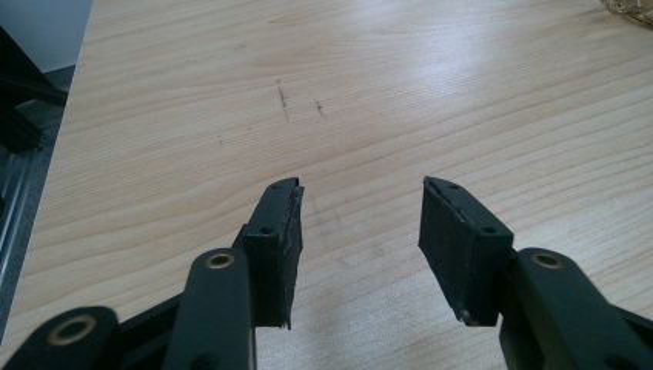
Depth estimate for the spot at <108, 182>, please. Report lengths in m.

Looks like 0.195 m.

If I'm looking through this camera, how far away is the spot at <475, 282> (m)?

Roughly 0.076 m from the viewpoint.

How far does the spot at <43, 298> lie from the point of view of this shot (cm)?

It's roughly 15.6 cm from the lens.

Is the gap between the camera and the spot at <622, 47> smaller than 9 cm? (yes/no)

No

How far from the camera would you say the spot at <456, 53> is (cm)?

It's about 23.0 cm away.

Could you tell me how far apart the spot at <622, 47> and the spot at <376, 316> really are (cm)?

I get 23.7 cm.

